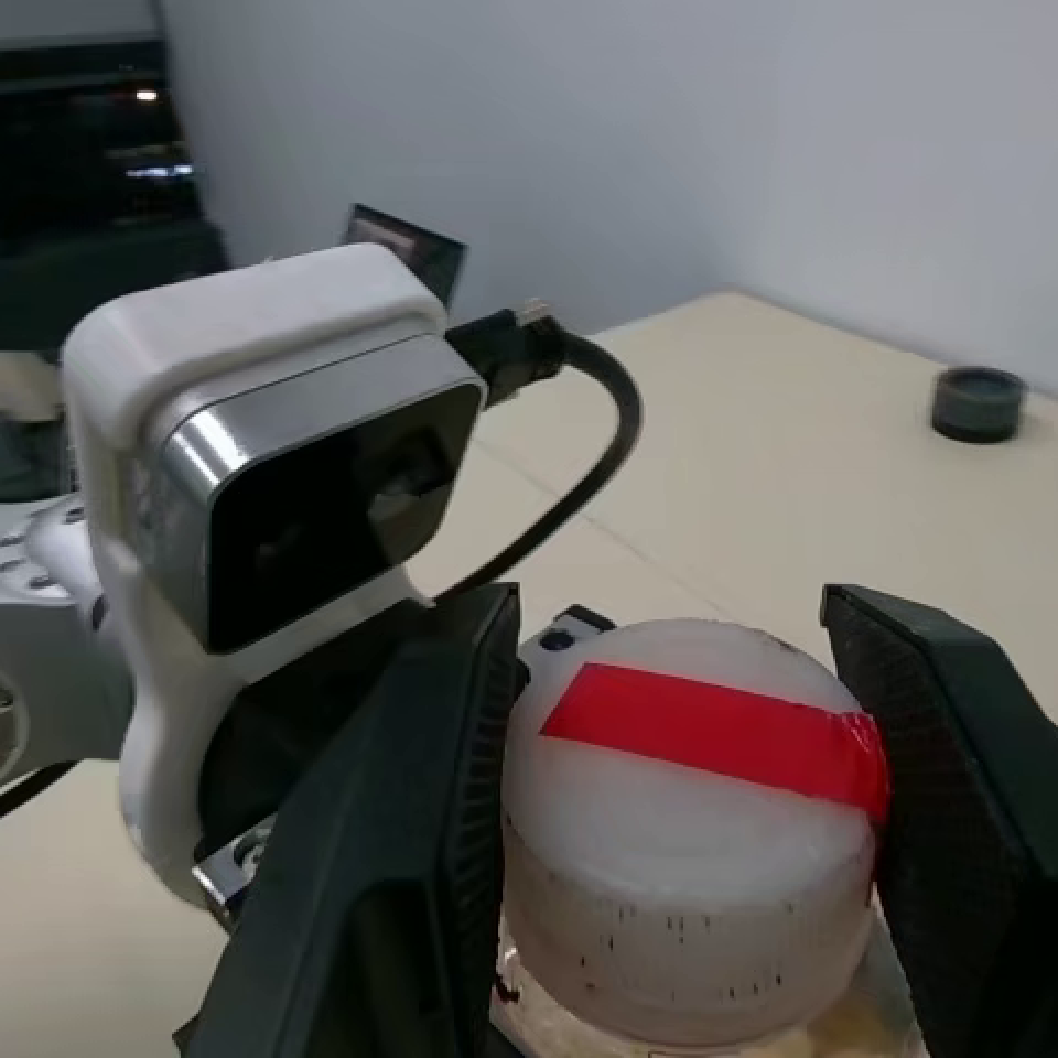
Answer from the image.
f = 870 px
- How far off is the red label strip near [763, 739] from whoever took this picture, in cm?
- Estimated at 8.2cm.
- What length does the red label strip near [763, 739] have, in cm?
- 3.2cm end to end.
